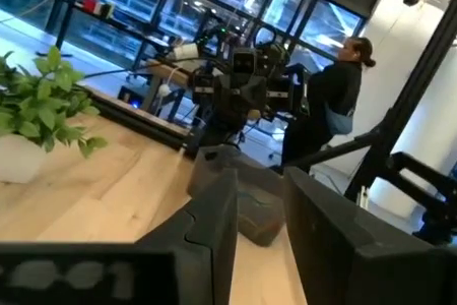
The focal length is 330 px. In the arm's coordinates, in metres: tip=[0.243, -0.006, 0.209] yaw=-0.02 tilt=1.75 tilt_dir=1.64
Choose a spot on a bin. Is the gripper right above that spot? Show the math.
Bin: pixel (256, 216)
Going straight down, the gripper lands: below the image
Offset right in the image: about 0.102 m
Offset up in the image: about 0.397 m
Image right, in the arm's axes = (cos(yaw), sin(yaw)) = (cos(-0.02), sin(-0.02)) = (1.000, -0.020)
Image up, in the arm's axes = (-sin(yaw), cos(yaw)) = (0.020, 1.000)
Move = offset right * image right + offset up * image up = 0.102 * (1.000, -0.020) + 0.397 * (0.020, 1.000) = (0.110, 0.395) m
Target = tip + move = (0.243, -0.006) + (0.110, 0.395) = (0.353, 0.389) m
Distance to move = sqrt(0.110^2 + 0.395^2) = 0.410 m
Lined up (within 0.02 m)? 0.410 >= 0.02, so no
